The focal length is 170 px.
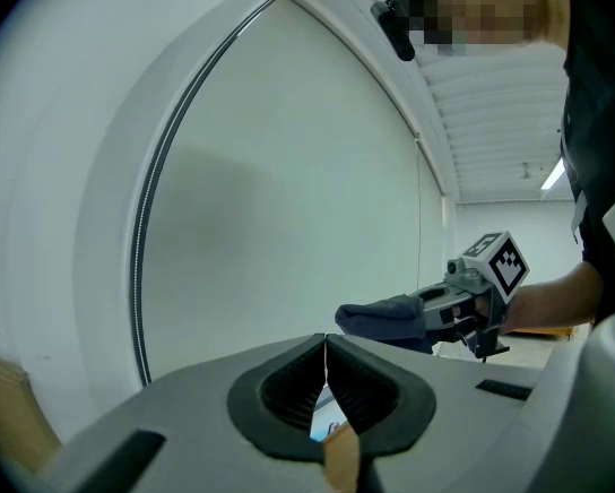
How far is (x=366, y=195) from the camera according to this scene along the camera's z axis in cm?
78.2

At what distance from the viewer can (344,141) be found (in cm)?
68.3

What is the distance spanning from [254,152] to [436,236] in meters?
2.566

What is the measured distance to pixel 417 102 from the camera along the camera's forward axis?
128.0cm

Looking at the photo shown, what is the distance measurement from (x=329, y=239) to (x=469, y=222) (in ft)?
13.981

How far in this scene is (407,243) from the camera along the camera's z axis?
116.1 centimetres

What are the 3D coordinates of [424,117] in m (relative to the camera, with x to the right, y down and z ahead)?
(1.326, -1.535, 1.445)

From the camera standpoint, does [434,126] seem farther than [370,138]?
Yes

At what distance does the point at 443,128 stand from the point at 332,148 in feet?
7.930

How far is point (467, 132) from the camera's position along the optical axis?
1.549 meters

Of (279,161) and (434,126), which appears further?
(434,126)

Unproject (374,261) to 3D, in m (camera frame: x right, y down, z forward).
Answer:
(0.336, 0.077, 0.814)

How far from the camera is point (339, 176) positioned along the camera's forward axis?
65.2cm

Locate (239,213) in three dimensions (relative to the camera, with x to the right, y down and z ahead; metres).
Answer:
(-0.168, -0.081, 0.405)

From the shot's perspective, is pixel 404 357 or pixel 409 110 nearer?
pixel 404 357

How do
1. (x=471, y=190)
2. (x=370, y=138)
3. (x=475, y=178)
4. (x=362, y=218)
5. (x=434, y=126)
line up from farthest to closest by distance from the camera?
(x=471, y=190) > (x=475, y=178) > (x=434, y=126) > (x=370, y=138) > (x=362, y=218)

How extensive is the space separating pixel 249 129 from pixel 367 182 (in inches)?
23.78

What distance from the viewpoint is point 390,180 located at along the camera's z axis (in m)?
0.997

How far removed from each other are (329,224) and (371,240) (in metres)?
0.306

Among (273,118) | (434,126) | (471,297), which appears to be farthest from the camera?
(434,126)

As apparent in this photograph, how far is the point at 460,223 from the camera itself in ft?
9.914

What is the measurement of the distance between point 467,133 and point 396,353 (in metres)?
3.145

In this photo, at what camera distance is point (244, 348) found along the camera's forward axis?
1.291ft
